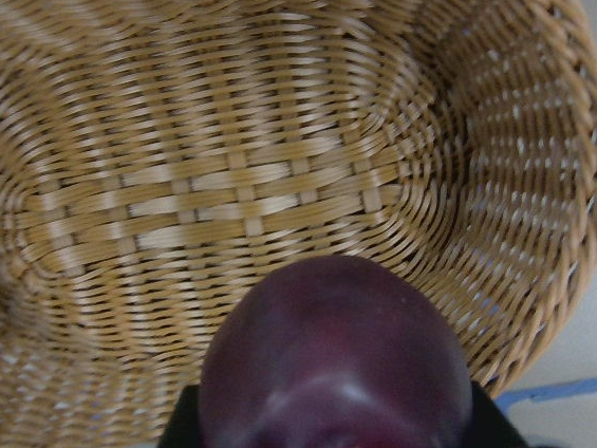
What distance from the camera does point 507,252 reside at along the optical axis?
0.243 meters

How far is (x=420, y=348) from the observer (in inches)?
4.98

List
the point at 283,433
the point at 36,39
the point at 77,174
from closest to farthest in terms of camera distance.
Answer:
the point at 283,433
the point at 36,39
the point at 77,174

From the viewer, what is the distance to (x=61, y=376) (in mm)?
268

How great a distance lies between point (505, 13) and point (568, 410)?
9.83 inches

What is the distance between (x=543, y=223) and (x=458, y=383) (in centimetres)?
12.5

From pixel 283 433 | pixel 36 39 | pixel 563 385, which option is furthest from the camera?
pixel 563 385

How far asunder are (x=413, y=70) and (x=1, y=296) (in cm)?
25.5

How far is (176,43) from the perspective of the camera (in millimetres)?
246

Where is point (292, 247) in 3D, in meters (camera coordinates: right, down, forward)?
(-0.003, 0.013, 0.266)

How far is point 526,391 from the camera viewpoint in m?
0.310

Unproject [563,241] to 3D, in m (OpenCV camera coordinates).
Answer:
(0.116, 0.008, 0.216)

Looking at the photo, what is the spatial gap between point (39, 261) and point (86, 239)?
1.17 inches

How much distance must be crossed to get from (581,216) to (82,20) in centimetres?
23.9

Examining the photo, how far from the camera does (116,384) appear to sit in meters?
0.271

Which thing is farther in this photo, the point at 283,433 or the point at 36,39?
the point at 36,39

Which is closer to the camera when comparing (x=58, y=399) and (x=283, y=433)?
(x=283, y=433)

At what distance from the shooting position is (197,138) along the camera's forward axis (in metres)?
0.253

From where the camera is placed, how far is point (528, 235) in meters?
0.233

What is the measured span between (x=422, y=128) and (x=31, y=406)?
0.247 meters

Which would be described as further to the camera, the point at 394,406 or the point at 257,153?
the point at 257,153

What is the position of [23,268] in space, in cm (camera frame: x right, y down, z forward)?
(-15.0, 2.5, 26.7)

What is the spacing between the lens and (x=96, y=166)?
0.253 metres
